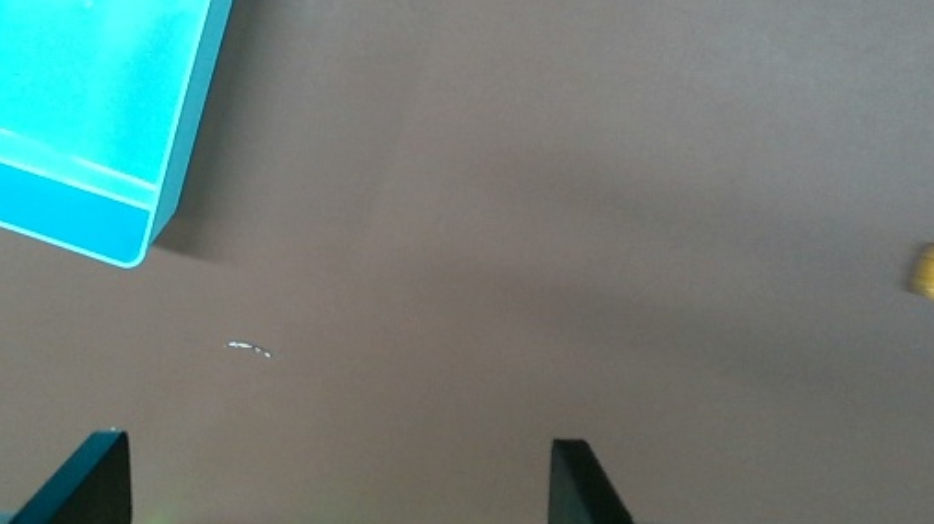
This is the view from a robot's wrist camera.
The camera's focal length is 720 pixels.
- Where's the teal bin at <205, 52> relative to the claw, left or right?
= left
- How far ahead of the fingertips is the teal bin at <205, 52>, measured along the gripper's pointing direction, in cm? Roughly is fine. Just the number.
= 37
